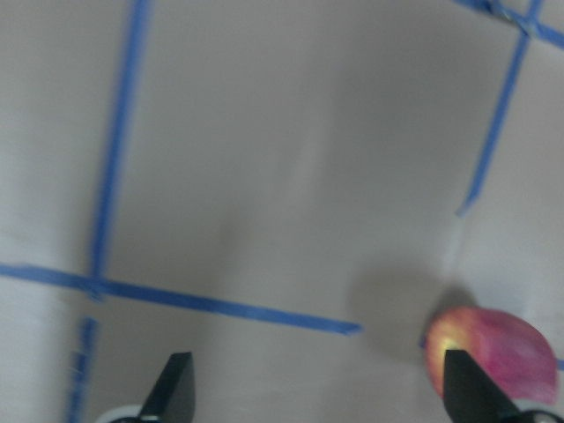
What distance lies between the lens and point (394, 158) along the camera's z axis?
0.935ft

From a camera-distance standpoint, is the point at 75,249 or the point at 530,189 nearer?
the point at 75,249

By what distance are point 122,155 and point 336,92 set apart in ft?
0.46

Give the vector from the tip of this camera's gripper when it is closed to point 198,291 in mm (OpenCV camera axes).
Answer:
(-70, -5, 114)

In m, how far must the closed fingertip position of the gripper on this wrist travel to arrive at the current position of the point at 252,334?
0.14

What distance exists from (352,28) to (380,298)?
18.9 centimetres

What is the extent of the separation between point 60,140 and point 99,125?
0.078ft

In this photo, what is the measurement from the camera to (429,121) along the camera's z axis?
0.935 ft

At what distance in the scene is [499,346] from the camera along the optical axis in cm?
27.0

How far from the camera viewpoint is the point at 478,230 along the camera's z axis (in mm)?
312

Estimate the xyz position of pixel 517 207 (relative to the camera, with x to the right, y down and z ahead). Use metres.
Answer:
(0.180, -0.004, 0.315)

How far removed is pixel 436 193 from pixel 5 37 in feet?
0.94

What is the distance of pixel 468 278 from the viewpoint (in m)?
0.32

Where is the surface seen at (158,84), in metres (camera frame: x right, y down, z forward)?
(-0.075, -0.077, 0.244)

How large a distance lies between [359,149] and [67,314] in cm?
21.9

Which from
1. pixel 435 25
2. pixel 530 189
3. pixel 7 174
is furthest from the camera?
pixel 530 189

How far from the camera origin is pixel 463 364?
5.18 inches

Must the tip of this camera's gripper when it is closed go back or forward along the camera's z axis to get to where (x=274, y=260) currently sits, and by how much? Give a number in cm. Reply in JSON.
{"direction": "forward", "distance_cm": 12.1}

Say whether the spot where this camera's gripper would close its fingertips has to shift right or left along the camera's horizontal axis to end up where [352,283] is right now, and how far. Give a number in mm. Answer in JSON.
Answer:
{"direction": "right", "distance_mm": 37}

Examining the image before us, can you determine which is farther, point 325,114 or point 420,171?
point 420,171

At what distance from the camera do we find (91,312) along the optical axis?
10.34 inches

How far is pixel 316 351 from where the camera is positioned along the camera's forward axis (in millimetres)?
302

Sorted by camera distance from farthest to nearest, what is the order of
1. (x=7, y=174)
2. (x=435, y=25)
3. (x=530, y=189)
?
1. (x=530, y=189)
2. (x=435, y=25)
3. (x=7, y=174)

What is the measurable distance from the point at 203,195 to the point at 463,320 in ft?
0.67

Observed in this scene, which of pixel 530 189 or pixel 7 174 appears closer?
pixel 7 174

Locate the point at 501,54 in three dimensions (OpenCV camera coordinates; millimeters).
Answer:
(153, -112, 287)

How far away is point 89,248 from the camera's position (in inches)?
10.01
